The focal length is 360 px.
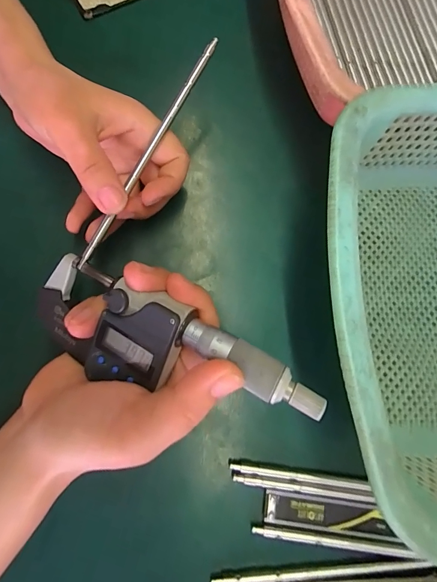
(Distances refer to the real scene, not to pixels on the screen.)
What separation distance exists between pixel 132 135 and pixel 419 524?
22.7cm

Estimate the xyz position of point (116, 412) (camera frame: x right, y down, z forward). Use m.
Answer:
(-0.045, 0.050, 0.170)

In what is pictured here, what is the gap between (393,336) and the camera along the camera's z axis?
25.3 cm

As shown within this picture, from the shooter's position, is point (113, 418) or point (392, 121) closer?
point (113, 418)

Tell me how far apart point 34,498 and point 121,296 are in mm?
94

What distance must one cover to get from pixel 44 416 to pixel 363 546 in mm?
194

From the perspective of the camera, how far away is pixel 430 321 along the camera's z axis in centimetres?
26.0

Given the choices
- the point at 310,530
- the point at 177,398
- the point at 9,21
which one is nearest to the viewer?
the point at 177,398

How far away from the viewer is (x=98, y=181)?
0.18 meters

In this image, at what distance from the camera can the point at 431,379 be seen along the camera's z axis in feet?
0.83

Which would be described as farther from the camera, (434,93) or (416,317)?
(416,317)

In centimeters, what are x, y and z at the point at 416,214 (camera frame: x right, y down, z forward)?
(13.9, -5.8, 26.0)

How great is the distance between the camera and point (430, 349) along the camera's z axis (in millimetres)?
258

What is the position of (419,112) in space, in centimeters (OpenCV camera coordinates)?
(11.2, -10.2, 19.4)

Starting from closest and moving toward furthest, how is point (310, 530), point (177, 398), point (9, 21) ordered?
1. point (177, 398)
2. point (9, 21)
3. point (310, 530)

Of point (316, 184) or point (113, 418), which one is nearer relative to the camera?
point (113, 418)

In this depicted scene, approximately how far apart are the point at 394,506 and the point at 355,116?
17.4 cm

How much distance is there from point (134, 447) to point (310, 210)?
7.27 inches

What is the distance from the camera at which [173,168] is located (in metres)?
0.21

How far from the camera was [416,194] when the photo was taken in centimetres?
25.9

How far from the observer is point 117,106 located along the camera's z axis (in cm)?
19.3

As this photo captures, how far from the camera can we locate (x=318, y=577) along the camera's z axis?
0.24 meters
